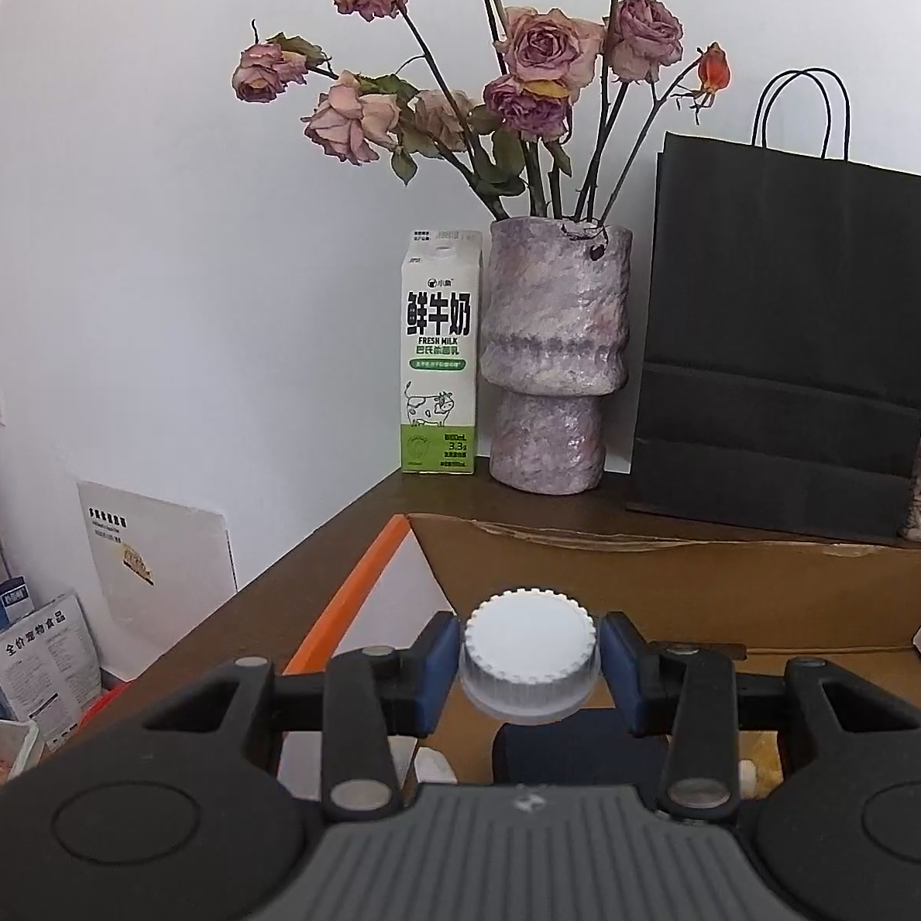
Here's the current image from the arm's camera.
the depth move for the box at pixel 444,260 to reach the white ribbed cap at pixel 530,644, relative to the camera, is closer
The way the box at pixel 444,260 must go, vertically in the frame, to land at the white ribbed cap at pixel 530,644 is down.
